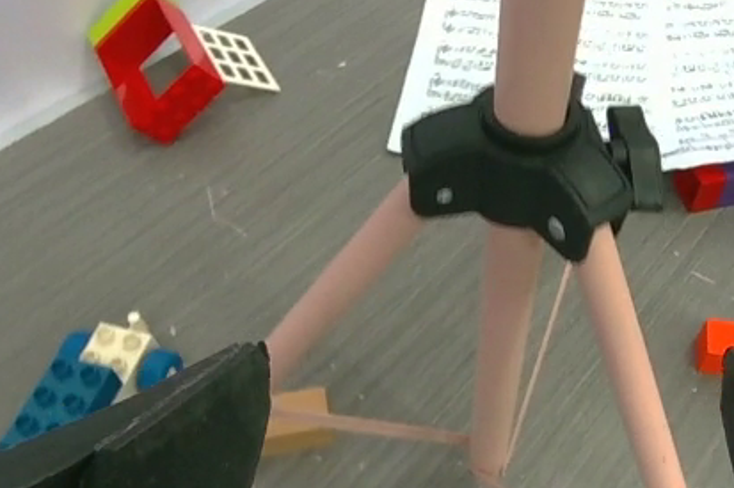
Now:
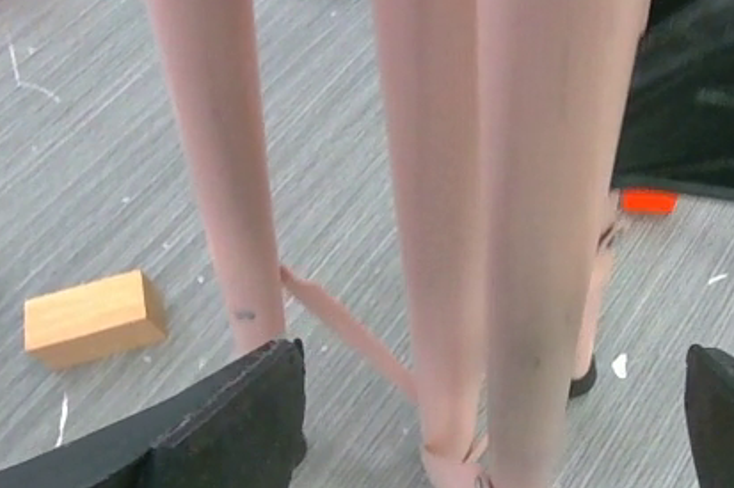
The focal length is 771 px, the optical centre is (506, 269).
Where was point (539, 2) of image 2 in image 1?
moved
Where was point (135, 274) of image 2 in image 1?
[321, 388]
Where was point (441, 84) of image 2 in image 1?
moved
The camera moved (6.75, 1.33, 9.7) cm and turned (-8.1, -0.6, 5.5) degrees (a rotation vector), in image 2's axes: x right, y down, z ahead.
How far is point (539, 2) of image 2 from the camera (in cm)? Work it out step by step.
Same point in image 1: it moved, so can't triangulate
Estimated depth ~ 7.7 cm
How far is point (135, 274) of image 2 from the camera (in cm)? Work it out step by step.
Same point in image 1: (321, 388)
Lens distortion: small
With the camera's turn undone = (321, 388) rotated by (8.1, 0.6, -5.5) degrees = (339, 295)
Shift in x = 339 - 135 = 204 px
Pixels from centre = 339 - 506 = -167 px
Depth = (focal length * move right - pixels from centre * move ahead) / shift = (771 * 6.75 - (-167) * 9.7) / 204 = (5204.25 - (-1619.9)) / 204 = 6824.15 / 204 = 33.5 cm
